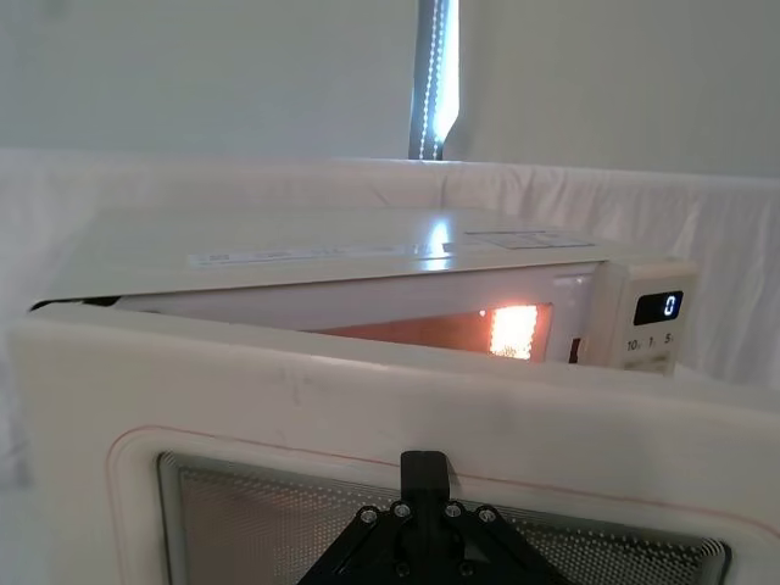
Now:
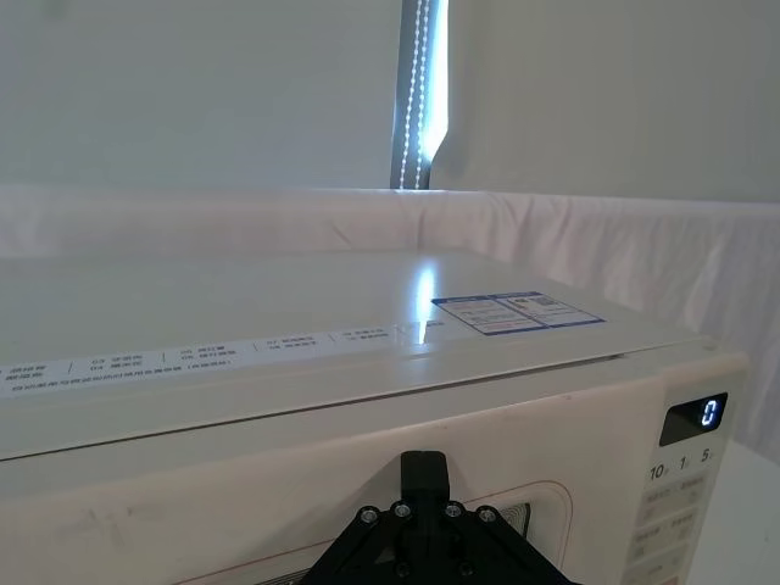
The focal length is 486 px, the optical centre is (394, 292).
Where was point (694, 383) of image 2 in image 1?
[655, 279]
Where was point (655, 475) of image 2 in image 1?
[630, 347]
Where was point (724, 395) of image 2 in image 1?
[680, 293]
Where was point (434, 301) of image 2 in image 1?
[467, 234]
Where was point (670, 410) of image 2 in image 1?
[640, 299]
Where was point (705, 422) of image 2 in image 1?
[666, 312]
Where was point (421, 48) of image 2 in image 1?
[437, 41]
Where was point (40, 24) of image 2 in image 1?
[118, 23]
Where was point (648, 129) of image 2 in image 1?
[635, 111]
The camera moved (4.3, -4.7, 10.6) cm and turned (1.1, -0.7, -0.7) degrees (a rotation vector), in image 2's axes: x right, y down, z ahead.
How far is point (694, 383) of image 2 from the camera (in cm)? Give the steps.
In image 1: (655, 279)
Lens distortion: small
Corrected for the turn = (655, 279) rotated by (-1.1, 0.7, 0.7) degrees = (663, 292)
Shift in y = 292 - 383 = -91 px
Pixels from centre = 292 - 292 = 0 px
Depth = (focal length * move down - pixels from centre * move ahead) / shift = (486 * (-4.7) - 0 * 10.6) / (-91) = (-2284.2 - 0) / (-91) = -2284.2 / (-91) = 25.1 cm
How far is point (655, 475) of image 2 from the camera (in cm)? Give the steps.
In image 1: (630, 347)
Lens distortion: small
Corrected for the turn = (630, 347) rotated by (-1.1, 0.7, 0.7) degrees = (637, 360)
Shift in y = 360 - 475 = -115 px
Pixels from centre = 360 - 292 = 68 px
Depth = (focal length * move down - pixels from centre * move ahead) / shift = (486 * (-4.7) - 68 * 10.6) / (-115) = (-2284.2 - 720.8) / (-115) = -3005 / (-115) = 26.1 cm
